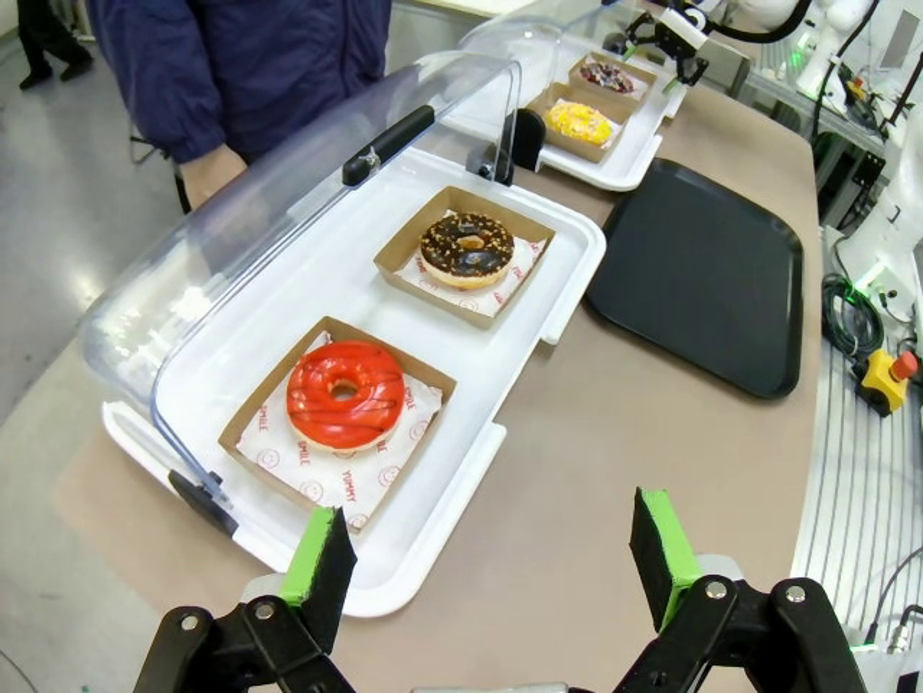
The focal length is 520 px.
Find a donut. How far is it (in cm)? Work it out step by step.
Position in the image: (343, 396)
Endpoints: (287, 396), (403, 396)
Size in pixels = 403 - 287 = 116 px
True size ≈ 8.9 cm
Depth = focal length × true size / size in pixels = 520 × 8.9 / 116 = 39.9 cm
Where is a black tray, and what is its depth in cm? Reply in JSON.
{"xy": [700, 270], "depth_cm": 56.8}
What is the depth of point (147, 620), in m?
1.02
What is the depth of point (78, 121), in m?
2.17
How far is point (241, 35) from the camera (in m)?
0.48
